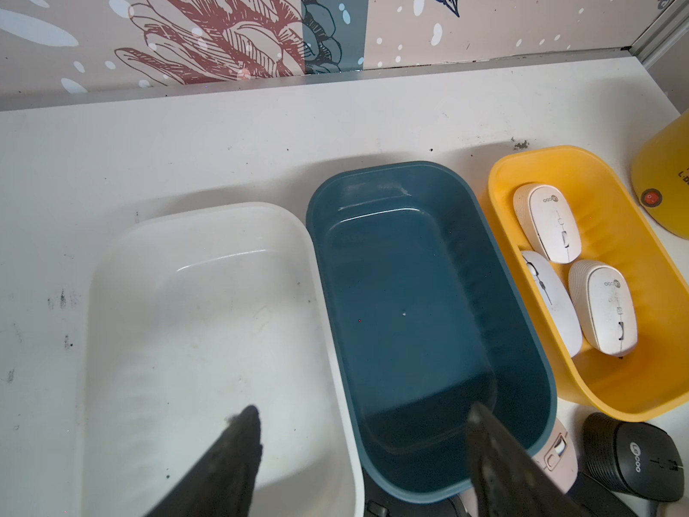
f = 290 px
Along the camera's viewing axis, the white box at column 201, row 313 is 27.5 centimetres out.
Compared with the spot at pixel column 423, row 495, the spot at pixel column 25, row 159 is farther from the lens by 13.1 centimetres.
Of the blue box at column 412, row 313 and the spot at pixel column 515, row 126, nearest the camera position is the blue box at column 412, row 313.
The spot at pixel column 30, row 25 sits 31.3 centimetres from the camera.
